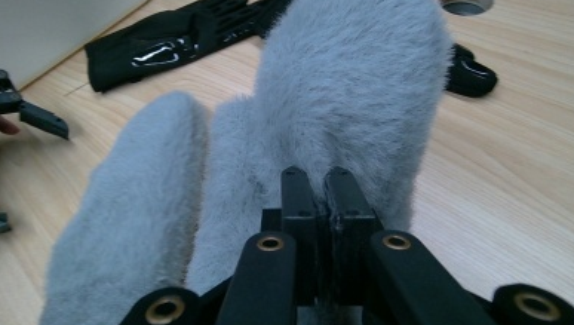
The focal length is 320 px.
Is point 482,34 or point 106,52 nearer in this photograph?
point 482,34

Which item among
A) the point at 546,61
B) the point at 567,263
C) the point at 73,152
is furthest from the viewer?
the point at 73,152

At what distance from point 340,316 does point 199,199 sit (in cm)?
16.4

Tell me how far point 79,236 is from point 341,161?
186mm

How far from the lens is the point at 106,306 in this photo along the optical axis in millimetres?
180

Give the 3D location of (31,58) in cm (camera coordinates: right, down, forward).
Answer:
(-27.7, -11.3, 34.9)

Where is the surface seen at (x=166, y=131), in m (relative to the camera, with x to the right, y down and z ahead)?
(-0.091, -0.024, 0.244)

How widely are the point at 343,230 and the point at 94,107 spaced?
0.330 metres

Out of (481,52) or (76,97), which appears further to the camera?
(76,97)

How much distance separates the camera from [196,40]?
13.35 inches

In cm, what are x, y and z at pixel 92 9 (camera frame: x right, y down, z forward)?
(-22.5, -17.7, 37.3)

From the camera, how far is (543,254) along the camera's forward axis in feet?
0.616

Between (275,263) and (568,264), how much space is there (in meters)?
0.207

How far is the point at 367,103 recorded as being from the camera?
3.90 inches

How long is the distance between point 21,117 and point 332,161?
30.5 centimetres

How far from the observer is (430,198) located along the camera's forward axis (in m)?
0.217

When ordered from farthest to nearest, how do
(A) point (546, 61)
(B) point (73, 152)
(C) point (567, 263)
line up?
(B) point (73, 152), (A) point (546, 61), (C) point (567, 263)

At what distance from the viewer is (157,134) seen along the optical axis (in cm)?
24.4

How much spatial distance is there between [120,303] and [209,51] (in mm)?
249

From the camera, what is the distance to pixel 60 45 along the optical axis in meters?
0.364

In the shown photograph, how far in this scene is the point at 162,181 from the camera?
0.724 feet

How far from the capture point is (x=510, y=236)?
7.71 inches

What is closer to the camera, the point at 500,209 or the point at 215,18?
the point at 500,209
